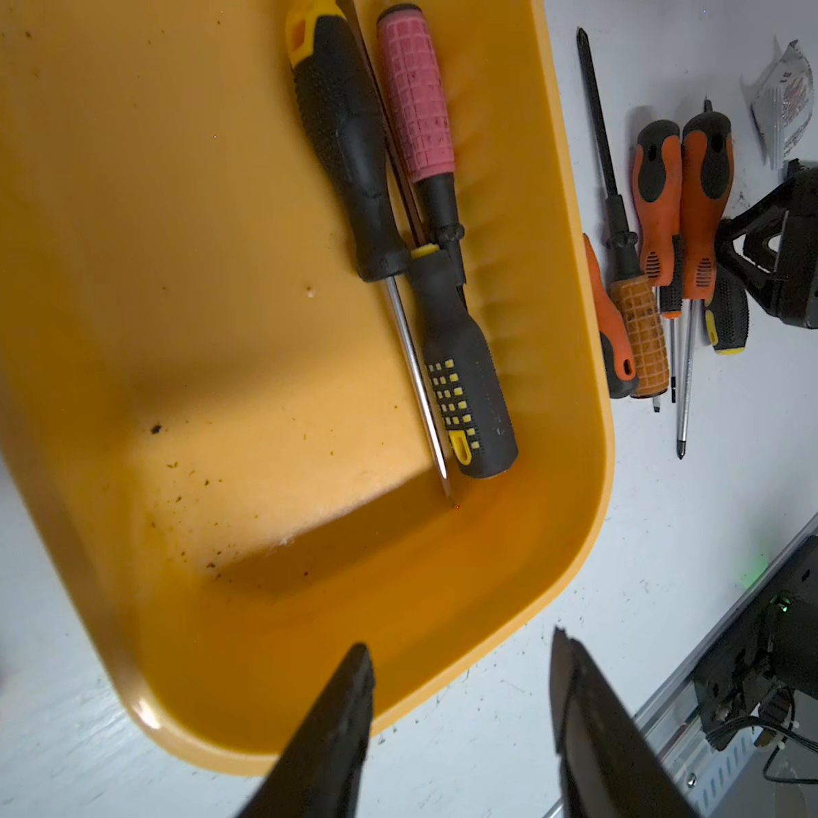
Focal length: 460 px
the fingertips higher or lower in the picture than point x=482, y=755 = higher
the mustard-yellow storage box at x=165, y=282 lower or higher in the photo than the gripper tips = higher
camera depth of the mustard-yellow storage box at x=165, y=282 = 15.0 cm
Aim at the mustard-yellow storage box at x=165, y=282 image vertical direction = up
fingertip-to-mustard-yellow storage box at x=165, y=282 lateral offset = left 9.7 cm
